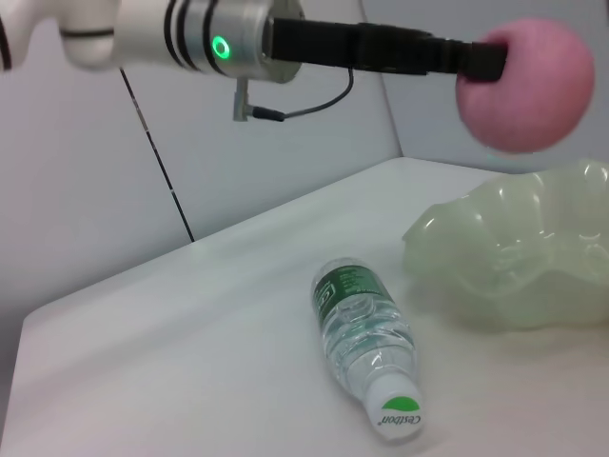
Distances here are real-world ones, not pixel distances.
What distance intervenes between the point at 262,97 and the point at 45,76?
0.29m

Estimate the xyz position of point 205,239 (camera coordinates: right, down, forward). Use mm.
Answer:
(-154, 14, 840)

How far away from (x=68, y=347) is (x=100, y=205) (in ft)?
0.82

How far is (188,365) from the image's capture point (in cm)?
50.9

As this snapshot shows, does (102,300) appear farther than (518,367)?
Yes

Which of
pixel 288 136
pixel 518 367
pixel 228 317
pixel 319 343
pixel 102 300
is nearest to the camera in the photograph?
pixel 518 367

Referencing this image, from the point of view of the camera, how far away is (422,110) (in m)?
0.84

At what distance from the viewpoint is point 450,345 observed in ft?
1.37

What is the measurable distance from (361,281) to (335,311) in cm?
3.3

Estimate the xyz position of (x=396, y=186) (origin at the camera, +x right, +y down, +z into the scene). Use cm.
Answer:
(11.9, -6.1, 80.2)

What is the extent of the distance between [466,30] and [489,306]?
0.43 meters

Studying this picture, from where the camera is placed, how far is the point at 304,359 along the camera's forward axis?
0.46m

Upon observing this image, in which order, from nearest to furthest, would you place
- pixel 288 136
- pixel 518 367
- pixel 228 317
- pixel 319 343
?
pixel 518 367
pixel 319 343
pixel 228 317
pixel 288 136

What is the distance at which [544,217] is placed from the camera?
0.52m

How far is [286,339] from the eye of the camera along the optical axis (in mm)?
498

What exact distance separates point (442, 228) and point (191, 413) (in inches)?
10.24

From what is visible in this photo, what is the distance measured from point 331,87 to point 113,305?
0.45m

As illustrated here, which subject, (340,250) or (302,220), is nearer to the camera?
(340,250)

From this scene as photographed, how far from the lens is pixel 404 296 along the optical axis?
1.657ft

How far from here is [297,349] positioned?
0.48 m

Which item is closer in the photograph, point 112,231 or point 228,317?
point 228,317

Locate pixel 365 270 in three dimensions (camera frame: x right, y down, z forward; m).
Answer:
(0.042, 0.031, 0.439)

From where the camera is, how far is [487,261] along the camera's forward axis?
507 mm
